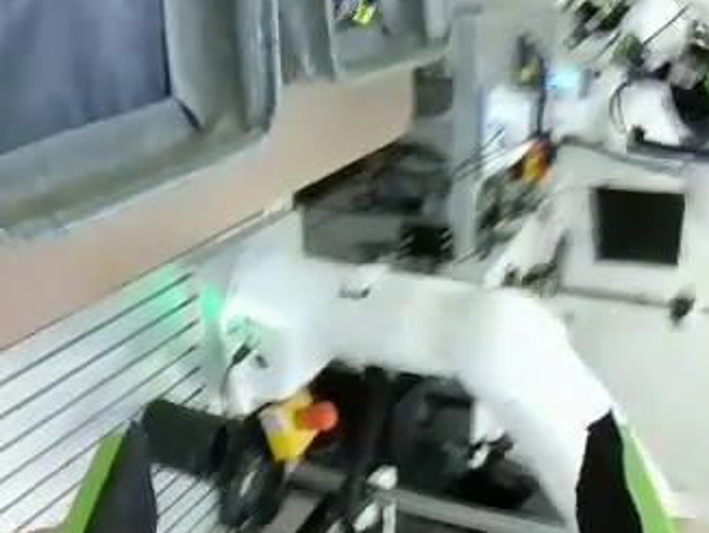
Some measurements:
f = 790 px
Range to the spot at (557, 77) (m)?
Roughly 2.185 m.
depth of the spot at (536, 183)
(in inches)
It's 91.6 in away.
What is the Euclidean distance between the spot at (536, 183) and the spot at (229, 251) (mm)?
Approximately 1560 mm.
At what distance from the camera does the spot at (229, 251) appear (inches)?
37.4 in or so.
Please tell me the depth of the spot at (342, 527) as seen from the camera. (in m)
Approximately 1.116 m.
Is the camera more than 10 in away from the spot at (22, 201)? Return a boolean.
true
